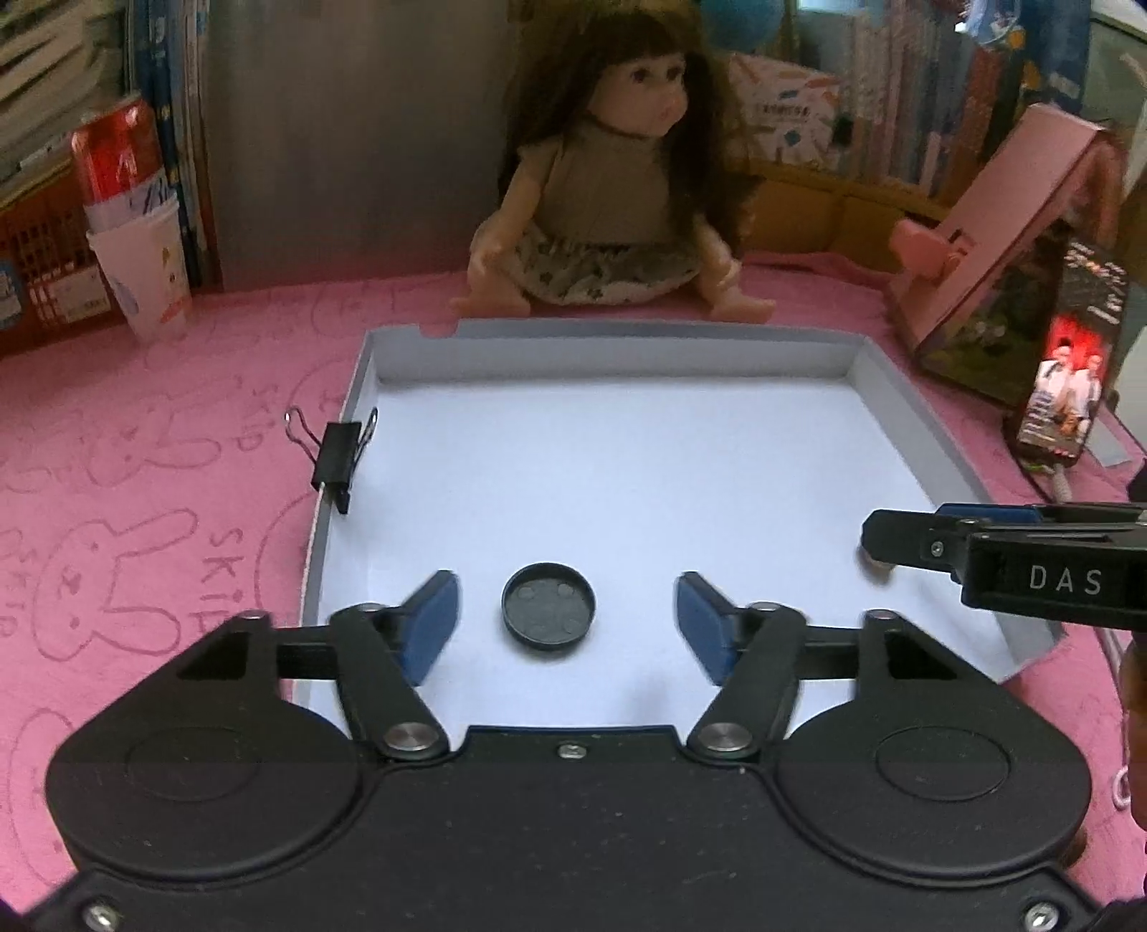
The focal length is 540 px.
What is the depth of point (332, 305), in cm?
34.0
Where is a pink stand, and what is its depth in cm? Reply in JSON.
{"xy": [1004, 216], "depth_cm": 26.9}
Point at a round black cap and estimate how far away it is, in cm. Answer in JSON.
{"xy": [549, 606], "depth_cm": 19.1}
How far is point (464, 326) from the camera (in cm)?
27.2
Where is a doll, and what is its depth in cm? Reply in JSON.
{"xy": [610, 187], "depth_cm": 32.5}
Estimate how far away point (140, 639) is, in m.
0.16
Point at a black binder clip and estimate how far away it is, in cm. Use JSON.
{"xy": [338, 459], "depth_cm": 19.3}
